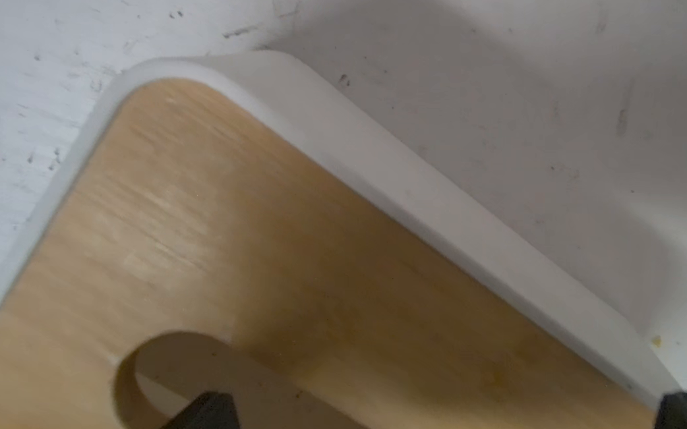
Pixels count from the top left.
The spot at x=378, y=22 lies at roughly 129 millimeters from the camera.
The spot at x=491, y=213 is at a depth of 144 millimeters.
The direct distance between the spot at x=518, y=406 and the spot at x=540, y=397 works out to 5 millimeters.
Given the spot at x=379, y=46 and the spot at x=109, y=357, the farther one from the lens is the spot at x=379, y=46.
